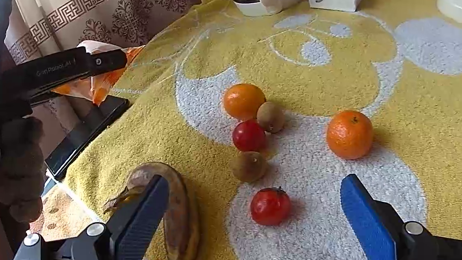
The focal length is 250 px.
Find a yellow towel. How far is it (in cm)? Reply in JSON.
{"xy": [438, 105], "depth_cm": 20.1}
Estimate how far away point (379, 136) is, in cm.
20.2
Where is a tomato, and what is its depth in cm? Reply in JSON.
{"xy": [270, 206], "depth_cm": 16.3}
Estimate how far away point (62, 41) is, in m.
0.459
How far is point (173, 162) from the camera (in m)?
0.244
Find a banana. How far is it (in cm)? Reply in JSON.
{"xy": [178, 211], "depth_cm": 17.0}
